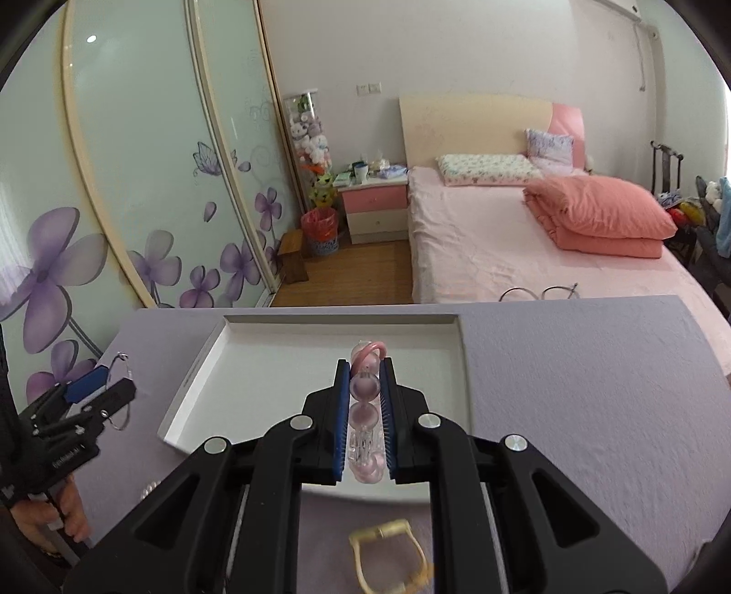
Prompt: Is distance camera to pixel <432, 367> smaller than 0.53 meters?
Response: Yep

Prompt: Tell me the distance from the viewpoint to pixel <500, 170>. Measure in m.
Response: Maybe 1.479 meters.

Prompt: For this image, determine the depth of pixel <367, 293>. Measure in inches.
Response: That's 64.2 inches.

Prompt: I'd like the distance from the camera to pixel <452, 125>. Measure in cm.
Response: I'd say 168.3 centimeters.

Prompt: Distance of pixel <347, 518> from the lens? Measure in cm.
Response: I'd estimate 18.8 centimeters.

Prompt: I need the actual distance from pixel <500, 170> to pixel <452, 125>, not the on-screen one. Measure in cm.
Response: 53.1 centimeters

